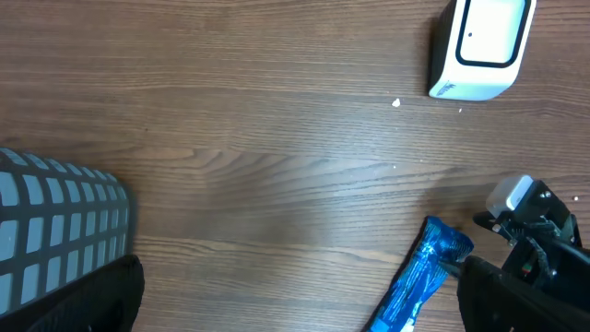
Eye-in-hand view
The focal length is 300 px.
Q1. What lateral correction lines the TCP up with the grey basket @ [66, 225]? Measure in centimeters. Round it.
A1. left by 20

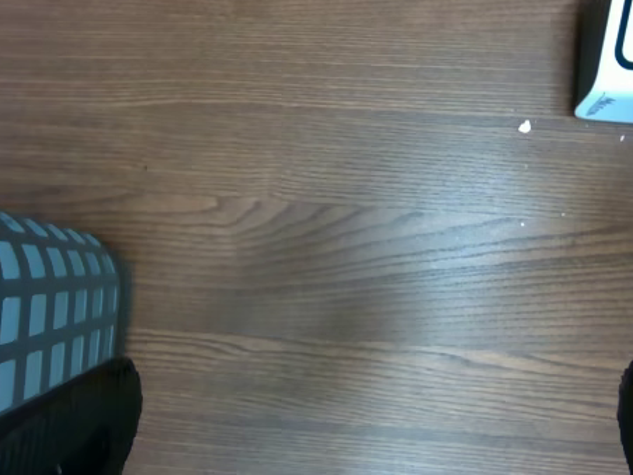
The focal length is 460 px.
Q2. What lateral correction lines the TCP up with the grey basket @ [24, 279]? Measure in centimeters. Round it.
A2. left by 20

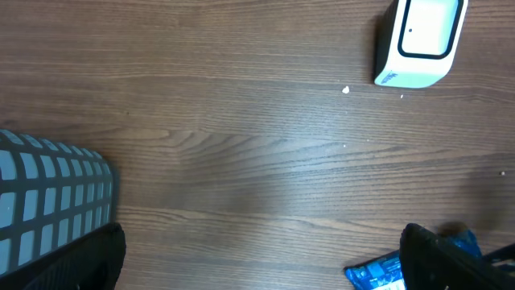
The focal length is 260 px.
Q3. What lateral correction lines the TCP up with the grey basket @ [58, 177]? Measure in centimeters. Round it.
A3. left by 20

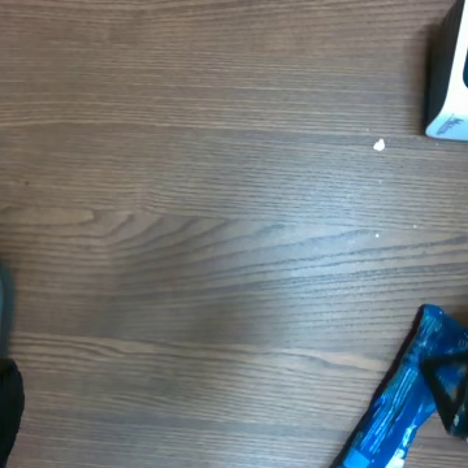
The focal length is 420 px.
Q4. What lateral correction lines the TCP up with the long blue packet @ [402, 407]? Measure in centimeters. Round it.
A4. right by 15

